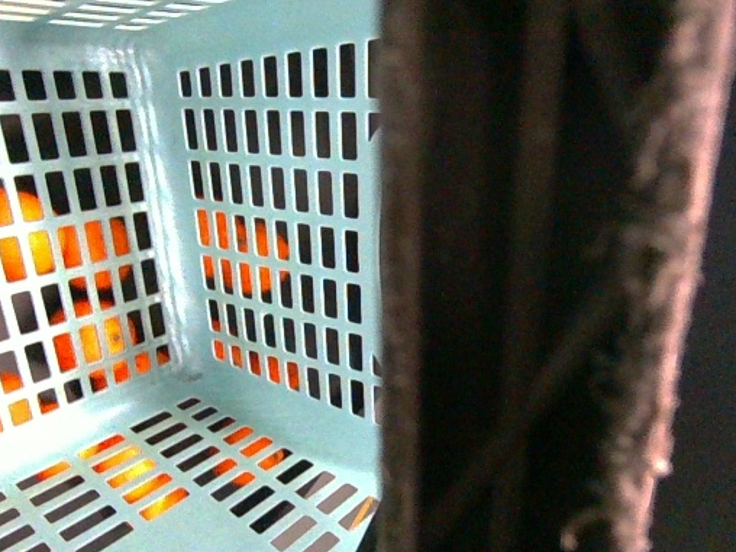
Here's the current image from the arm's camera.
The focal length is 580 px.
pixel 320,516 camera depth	27 centimetres
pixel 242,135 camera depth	29 centimetres
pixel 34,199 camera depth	29 centimetres
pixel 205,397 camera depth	34 centimetres
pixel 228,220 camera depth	31 centimetres
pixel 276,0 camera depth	26 centimetres
